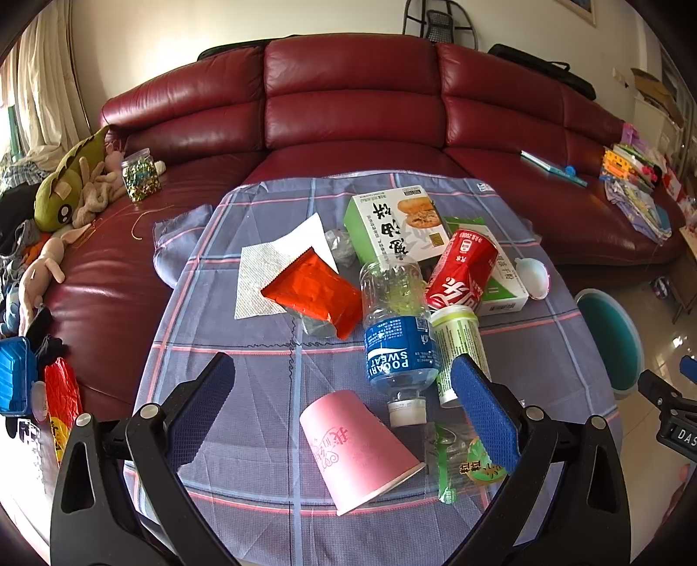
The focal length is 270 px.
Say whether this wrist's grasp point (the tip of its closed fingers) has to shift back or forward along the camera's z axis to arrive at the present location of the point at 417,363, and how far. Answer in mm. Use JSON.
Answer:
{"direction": "forward", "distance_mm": 65}

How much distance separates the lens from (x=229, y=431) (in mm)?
212

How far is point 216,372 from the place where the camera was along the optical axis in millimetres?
91

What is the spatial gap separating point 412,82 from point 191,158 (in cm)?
94.7

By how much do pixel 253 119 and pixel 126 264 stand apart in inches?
29.86

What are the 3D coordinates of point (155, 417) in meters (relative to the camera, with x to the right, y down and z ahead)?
(-0.057, 0.041, 0.060)

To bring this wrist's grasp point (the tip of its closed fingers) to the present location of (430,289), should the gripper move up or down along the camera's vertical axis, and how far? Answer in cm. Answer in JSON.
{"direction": "up", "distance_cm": 2.9}

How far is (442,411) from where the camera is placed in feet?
0.721

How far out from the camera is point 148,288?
1.273 feet

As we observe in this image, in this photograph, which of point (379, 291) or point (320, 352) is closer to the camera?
point (379, 291)

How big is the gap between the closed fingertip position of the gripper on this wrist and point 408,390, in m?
0.103

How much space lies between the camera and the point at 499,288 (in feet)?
0.909

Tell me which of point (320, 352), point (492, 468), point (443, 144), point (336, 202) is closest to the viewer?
point (492, 468)

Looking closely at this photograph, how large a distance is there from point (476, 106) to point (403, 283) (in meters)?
1.069

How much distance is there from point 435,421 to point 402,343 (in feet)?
0.292

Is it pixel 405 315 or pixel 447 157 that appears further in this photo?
pixel 447 157

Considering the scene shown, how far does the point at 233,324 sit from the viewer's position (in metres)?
0.299

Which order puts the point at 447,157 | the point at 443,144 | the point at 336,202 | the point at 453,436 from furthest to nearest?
the point at 443,144, the point at 447,157, the point at 336,202, the point at 453,436

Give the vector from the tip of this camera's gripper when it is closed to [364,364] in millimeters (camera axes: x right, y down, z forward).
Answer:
(25, 47, 131)

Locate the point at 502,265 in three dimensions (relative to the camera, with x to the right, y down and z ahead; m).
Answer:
(0.211, -0.023, 0.301)

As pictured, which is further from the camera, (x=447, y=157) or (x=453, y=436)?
(x=447, y=157)

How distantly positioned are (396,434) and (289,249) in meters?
0.276

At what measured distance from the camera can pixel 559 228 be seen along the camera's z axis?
1.796 feet

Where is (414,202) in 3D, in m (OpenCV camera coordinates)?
(0.091, -0.099, 0.308)

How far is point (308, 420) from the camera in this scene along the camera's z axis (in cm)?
18.3

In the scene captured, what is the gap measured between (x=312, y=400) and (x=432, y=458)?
124mm

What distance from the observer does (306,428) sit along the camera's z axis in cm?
18.3
